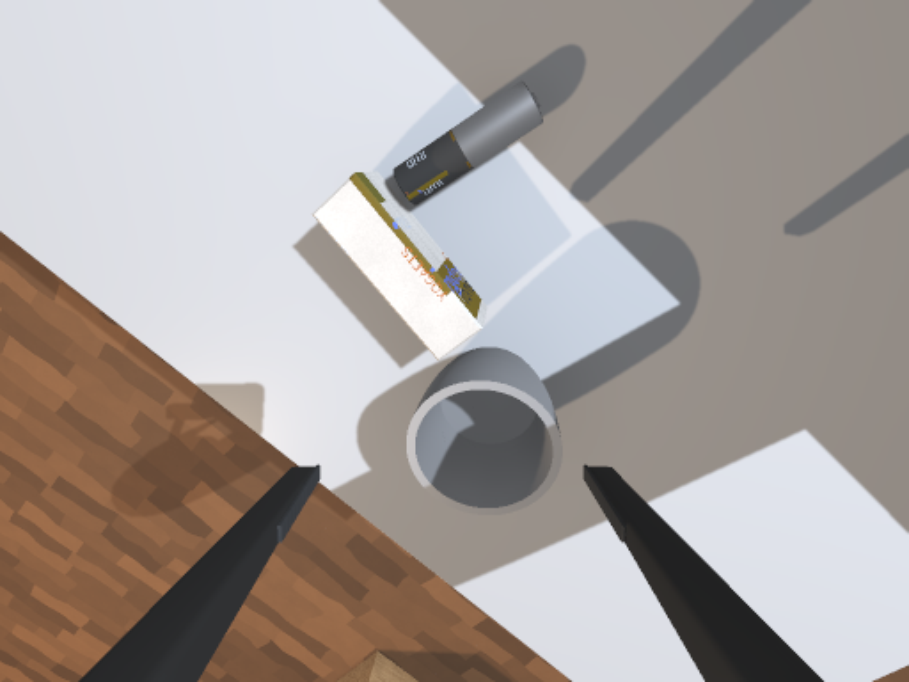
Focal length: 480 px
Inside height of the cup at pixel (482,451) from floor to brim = 3.5 centimeters
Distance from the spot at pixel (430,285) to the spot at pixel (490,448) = 7.5 centimeters
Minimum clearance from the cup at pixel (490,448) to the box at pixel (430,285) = 0.5 centimeters
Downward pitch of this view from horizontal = 69 deg
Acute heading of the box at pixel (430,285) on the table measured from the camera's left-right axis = 50 deg
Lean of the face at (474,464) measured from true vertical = 7 deg
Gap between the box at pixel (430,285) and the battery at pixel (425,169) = 0.4 centimeters
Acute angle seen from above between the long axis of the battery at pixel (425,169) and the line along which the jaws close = 32 deg
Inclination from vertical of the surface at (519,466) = 5 deg
